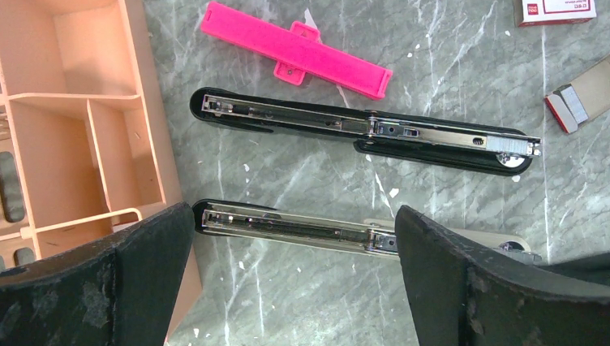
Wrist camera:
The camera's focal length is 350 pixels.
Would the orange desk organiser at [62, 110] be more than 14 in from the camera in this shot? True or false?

False

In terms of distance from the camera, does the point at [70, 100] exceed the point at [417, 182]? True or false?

False

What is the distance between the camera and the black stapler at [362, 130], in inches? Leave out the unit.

10.9

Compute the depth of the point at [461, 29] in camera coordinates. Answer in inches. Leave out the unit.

12.2

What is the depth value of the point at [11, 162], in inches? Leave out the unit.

11.3

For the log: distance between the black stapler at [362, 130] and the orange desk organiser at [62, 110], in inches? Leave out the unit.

8.5

